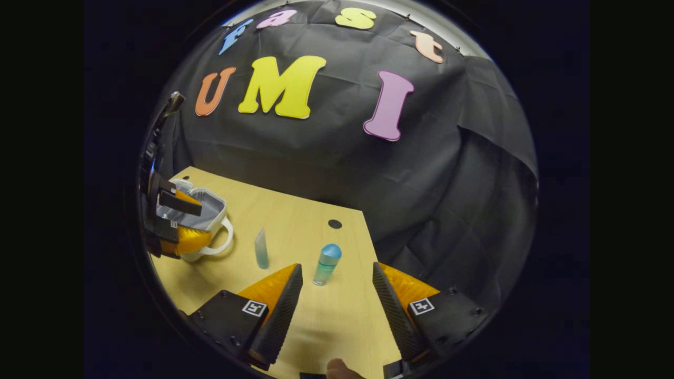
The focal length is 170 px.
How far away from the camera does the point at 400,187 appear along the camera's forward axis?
29.95 inches

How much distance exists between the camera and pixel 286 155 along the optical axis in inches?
26.52

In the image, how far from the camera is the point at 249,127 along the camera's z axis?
0.59m

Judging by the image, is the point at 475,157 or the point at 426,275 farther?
the point at 426,275

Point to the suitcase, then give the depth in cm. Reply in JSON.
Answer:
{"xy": [210, 216], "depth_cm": 44.5}

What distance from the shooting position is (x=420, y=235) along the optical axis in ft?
2.84

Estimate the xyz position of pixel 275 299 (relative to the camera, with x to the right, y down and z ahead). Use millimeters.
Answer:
(-35, 64, 84)

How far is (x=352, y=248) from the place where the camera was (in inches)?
22.22

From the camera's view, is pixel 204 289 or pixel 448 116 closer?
pixel 204 289

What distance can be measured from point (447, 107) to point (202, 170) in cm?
124.1

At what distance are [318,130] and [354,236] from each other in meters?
0.48

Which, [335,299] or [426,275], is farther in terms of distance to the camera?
[426,275]

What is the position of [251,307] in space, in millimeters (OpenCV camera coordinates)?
(-42, 59, 66)

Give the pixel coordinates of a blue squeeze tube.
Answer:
(260,248)

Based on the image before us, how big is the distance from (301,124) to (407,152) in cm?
46.4

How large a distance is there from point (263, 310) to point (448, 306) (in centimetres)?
9.4

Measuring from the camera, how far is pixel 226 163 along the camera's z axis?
2.196 ft

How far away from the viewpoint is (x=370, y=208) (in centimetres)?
82.4

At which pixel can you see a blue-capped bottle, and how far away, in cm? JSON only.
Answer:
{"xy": [326, 264], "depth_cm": 32.7}

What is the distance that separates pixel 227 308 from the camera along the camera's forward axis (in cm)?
5.9
